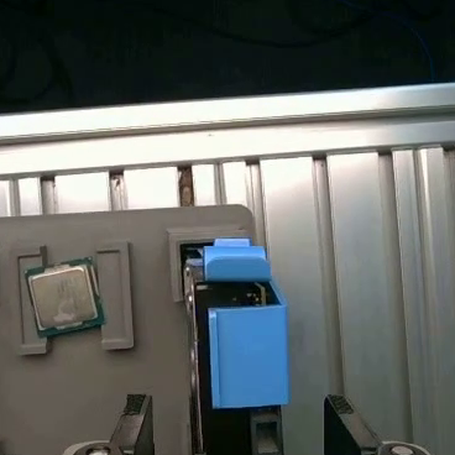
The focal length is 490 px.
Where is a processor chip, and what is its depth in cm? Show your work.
Pixel: (62, 289)
Edge pixels: (58, 264), (72, 330)
Span in pixels = √((72 - 58)² + (330 - 264)²) = 67 px
True span ≈ 3.6 cm
Distance = focal length · true span / span in pixels = 490 · 3.6 / 67 = 26.3 cm
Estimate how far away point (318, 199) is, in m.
0.291
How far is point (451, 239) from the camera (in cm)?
29.4
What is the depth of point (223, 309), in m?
0.127
